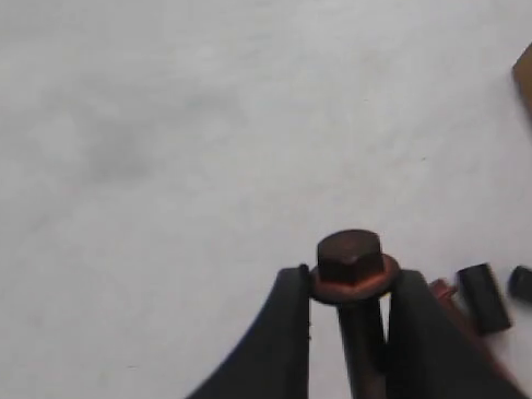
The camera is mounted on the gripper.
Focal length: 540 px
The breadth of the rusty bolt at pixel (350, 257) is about thirteen millimetres.
